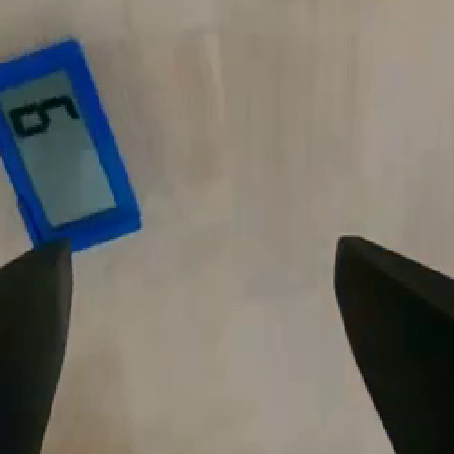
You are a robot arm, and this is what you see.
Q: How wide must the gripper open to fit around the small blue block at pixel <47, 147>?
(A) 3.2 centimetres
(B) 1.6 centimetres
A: A
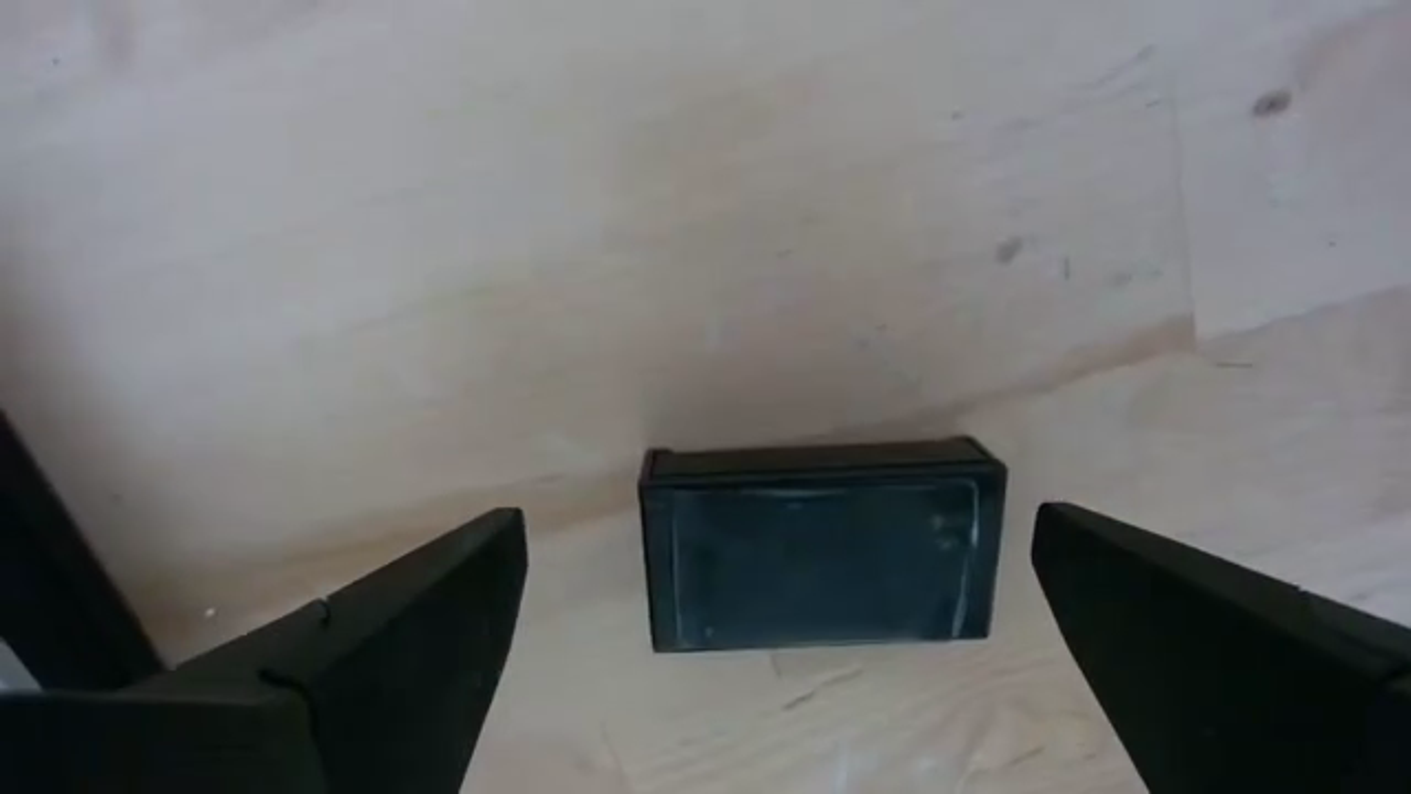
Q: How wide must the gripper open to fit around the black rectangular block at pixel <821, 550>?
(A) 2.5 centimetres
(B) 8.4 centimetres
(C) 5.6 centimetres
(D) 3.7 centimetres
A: D
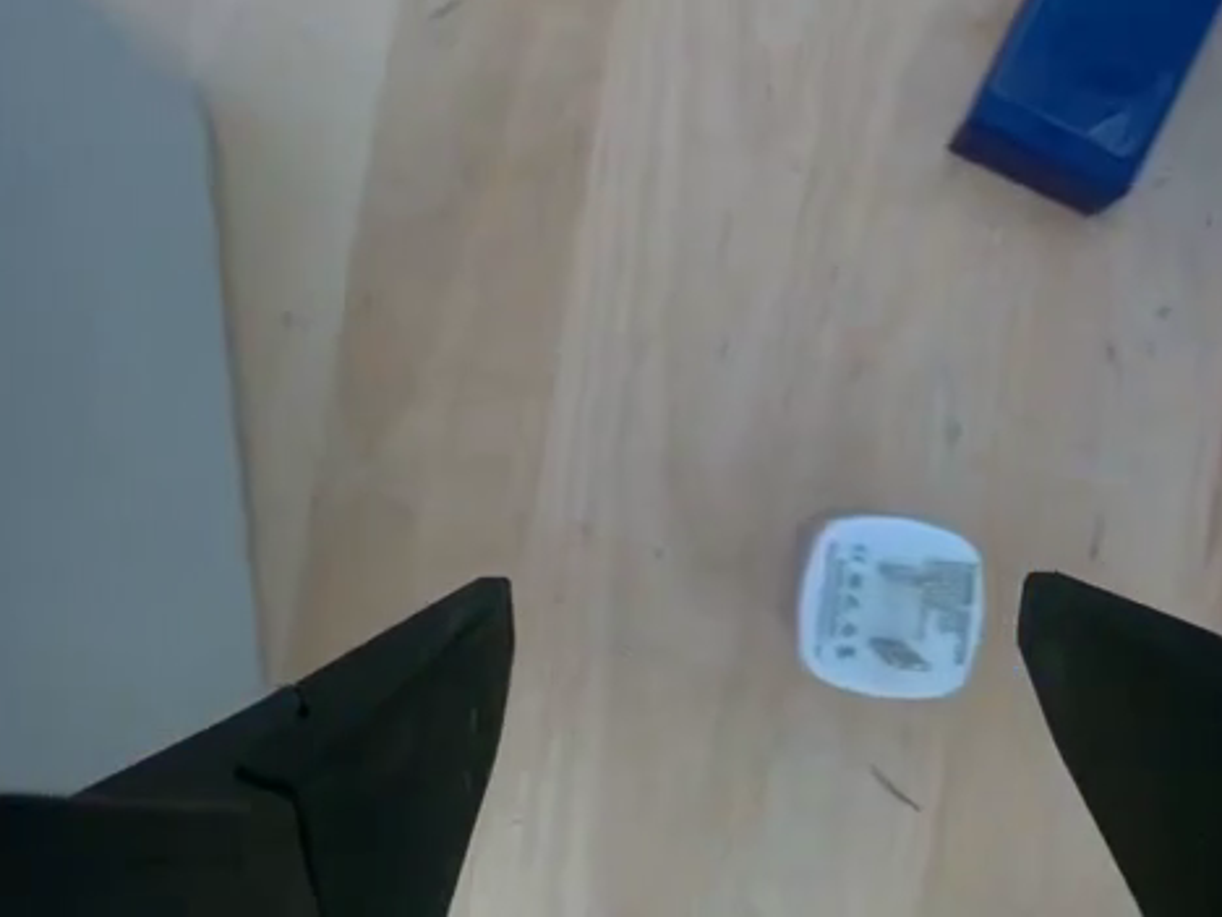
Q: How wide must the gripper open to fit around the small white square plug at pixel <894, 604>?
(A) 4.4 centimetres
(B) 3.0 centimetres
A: B
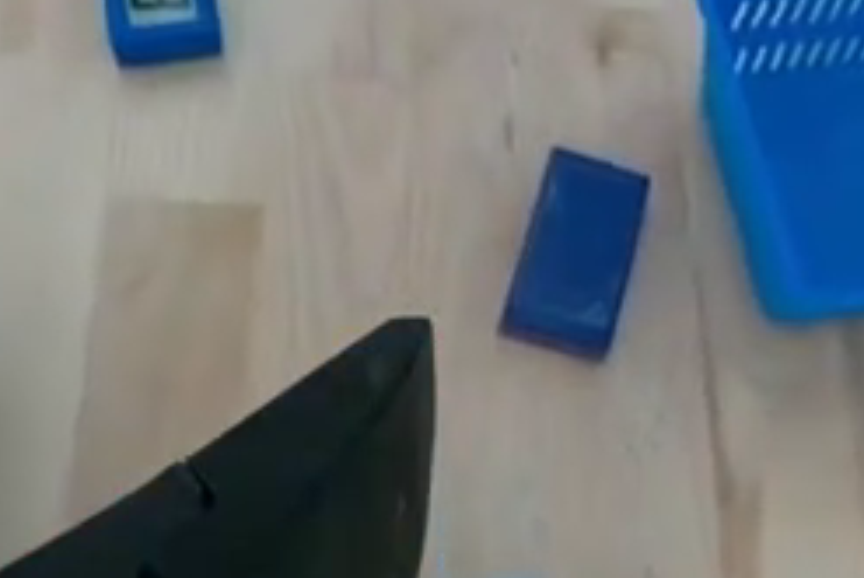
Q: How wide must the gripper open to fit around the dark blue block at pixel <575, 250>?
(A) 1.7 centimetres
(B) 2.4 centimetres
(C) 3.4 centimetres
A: C
